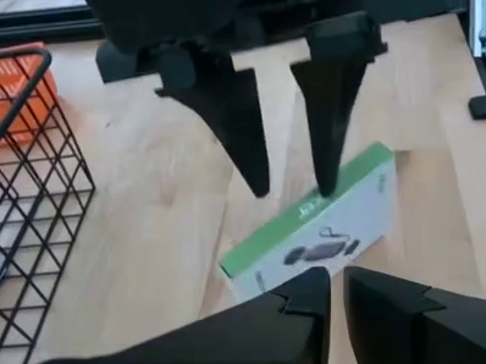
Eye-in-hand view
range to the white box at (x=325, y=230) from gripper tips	13 cm
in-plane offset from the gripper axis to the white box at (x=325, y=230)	right 1 cm, down 4 cm
